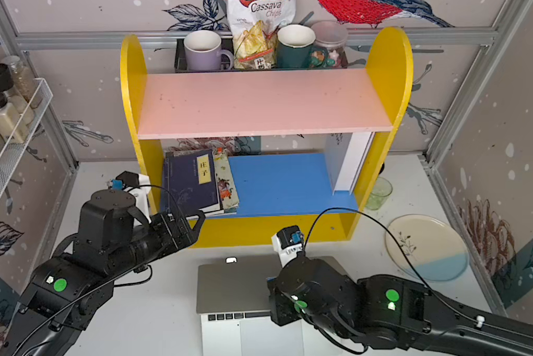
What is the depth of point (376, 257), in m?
1.005
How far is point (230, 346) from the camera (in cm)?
82.9
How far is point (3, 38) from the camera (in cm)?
91.9
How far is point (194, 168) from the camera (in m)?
0.967
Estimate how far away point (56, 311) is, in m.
0.426
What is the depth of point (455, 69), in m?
1.051
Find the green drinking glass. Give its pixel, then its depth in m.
(381, 190), 1.105 m
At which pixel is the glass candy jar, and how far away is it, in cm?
(331, 35), 85.8 cm
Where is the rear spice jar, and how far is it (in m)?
(25, 80), 0.861 m
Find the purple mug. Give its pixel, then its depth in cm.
(204, 53), 82.6 cm
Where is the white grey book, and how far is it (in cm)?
(355, 157), 86.5 cm
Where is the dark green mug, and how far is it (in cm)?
(294, 45), 80.8 cm
